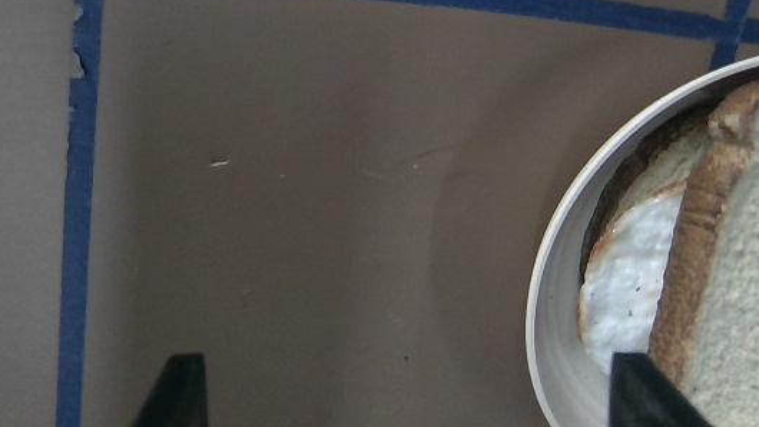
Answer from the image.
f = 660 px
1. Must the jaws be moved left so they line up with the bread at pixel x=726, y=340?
No
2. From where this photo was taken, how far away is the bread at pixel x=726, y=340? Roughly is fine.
9 inches
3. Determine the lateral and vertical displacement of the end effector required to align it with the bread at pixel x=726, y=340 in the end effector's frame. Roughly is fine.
Right by 5 inches, down by 1 inch
